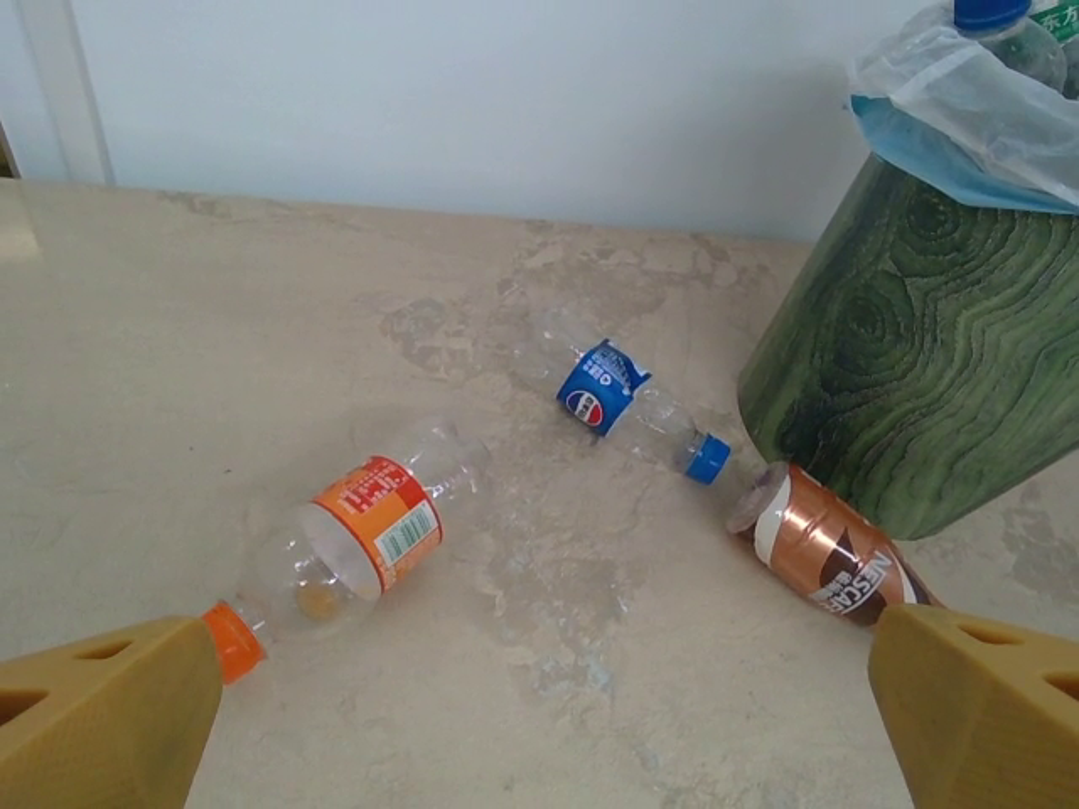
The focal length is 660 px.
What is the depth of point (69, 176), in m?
0.499
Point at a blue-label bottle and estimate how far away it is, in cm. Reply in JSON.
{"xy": [616, 396], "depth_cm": 41.1}
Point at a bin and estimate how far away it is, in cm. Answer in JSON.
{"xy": [911, 371], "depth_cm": 36.2}
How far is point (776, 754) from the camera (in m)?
0.333
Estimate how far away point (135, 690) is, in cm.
7.8
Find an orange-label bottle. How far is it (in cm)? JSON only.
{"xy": [363, 533], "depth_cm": 29.3}
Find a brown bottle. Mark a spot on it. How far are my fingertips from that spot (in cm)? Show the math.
Where the fingertips would meet: at (538, 640), depth ≈ 9.4 cm
Brown bottle: at (826, 548), depth ≈ 36.2 cm
Forward = object depth - fingertip depth = 36.2 - 9.4 = 26.8 cm
Right of the fingertips ≈ 16.2 cm
Down from the fingertips ≈ 4.8 cm
Straight-line distance = √(forward² + right² + down²) = √(26.8² + 16.2² + 4.8²) = 31.7 cm
